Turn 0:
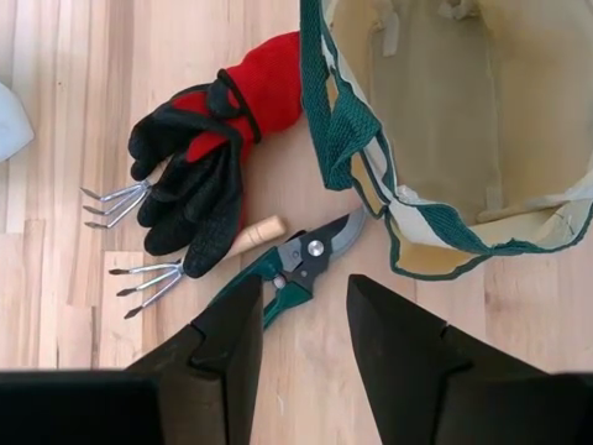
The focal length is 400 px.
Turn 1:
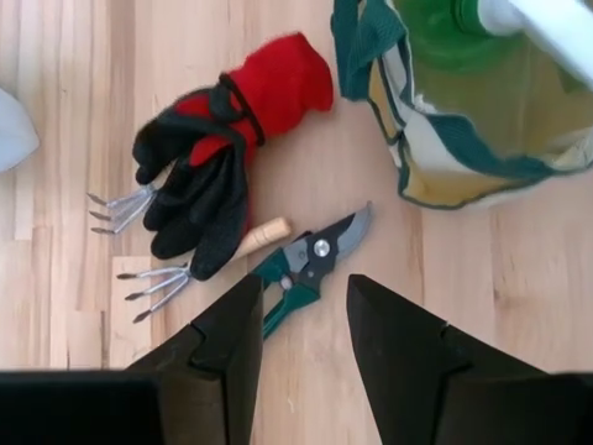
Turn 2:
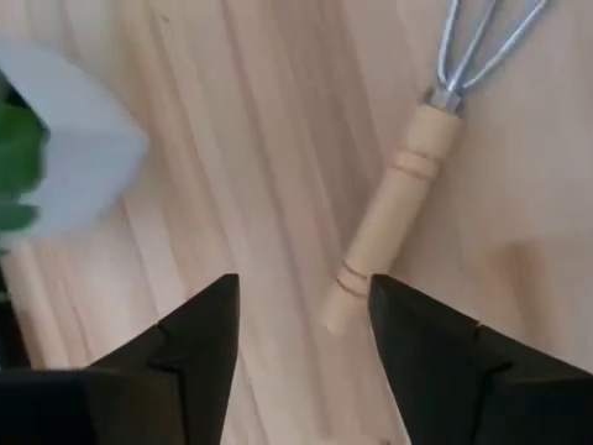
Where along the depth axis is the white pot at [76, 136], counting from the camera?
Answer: Somewhere near 15.7 centimeters.
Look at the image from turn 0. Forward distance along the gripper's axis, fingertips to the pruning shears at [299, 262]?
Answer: Close to 18.8 centimeters.
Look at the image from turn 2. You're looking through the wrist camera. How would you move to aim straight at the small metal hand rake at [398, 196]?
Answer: It needs 3.7 centimeters right and 1.5 centimeters up.
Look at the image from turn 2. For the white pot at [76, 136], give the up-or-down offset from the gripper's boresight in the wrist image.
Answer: A correction of 3.5 centimeters up.
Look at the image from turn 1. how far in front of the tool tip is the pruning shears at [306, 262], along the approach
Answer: I'd say 18.9 centimeters.
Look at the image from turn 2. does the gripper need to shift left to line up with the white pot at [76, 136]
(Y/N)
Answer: Y
